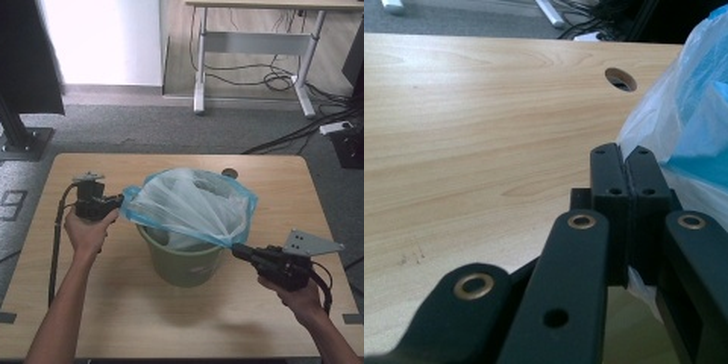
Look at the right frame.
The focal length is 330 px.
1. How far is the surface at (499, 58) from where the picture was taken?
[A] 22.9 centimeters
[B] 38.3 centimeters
B
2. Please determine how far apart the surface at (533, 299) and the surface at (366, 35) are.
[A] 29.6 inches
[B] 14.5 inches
B
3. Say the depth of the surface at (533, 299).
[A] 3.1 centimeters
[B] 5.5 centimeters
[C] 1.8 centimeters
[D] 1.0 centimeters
B
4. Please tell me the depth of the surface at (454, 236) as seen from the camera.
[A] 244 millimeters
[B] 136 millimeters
A
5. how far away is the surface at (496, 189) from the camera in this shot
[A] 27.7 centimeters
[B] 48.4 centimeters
A
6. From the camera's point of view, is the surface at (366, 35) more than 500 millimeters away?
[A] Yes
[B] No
B
